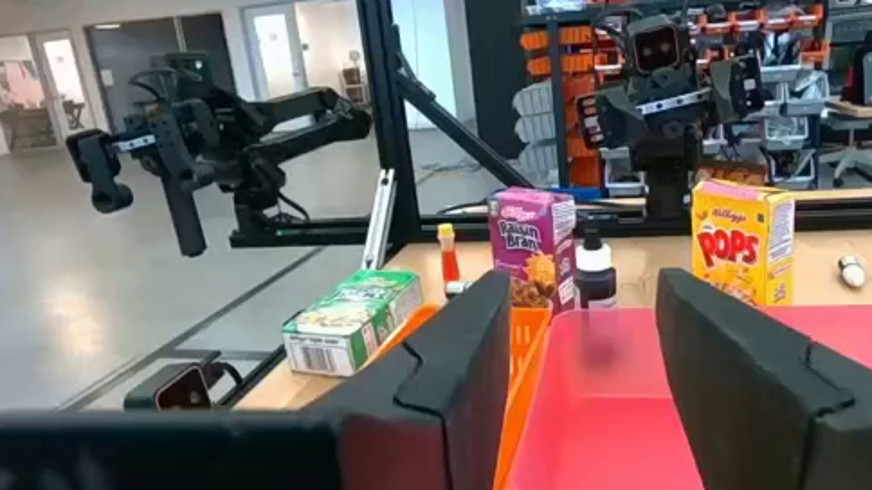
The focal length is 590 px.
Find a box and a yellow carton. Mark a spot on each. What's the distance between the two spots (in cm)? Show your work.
Box: at (336, 332), depth ≈ 47.6 cm
Yellow carton: at (741, 215), depth ≈ 47.4 cm
Difference across the image ≈ 34.4 cm
Depth difference = 47.6 - 47.4 = 0.2 cm
Total distance = sqrt(difference across the image^2 + depth difference^2) = sqrt(34.4^2 + 0.2^2) = 34.4 cm
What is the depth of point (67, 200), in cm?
492.6
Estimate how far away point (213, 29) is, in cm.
491.3
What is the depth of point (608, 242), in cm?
75.4
